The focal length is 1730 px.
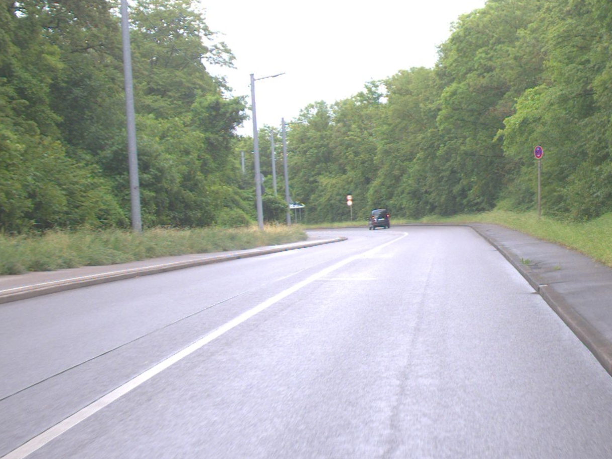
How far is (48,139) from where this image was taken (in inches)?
2233

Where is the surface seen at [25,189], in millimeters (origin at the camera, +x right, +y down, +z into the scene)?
(-8097, -1158, 50057)

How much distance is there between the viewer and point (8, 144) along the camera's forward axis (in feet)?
158

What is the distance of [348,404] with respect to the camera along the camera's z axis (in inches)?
480

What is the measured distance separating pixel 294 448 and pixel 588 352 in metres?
6.14

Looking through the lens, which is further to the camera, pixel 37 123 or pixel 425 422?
pixel 37 123

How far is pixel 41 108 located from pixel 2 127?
57.7 ft

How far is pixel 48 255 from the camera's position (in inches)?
1463

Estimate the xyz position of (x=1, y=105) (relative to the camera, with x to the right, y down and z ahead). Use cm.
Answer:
(-947, -383, 5402)

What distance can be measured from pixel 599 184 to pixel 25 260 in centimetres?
3387

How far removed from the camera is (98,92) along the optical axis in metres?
70.2

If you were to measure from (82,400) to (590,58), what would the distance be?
55.9 meters

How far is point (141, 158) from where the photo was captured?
227 feet

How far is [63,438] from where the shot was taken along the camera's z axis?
1078 cm

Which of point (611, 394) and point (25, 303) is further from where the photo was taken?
point (25, 303)

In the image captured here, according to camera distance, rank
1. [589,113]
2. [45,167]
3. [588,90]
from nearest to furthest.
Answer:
1. [45,167]
2. [588,90]
3. [589,113]

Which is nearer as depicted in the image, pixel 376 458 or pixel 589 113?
pixel 376 458

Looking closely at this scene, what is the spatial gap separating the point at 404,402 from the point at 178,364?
333 cm

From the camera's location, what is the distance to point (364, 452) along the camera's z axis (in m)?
9.87

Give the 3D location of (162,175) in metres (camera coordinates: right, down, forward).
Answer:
(-5.68, -2.14, 68.73)

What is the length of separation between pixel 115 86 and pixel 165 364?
57240mm

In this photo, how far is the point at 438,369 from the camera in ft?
47.2

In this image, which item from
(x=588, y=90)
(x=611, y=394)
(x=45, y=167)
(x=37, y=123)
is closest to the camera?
(x=611, y=394)
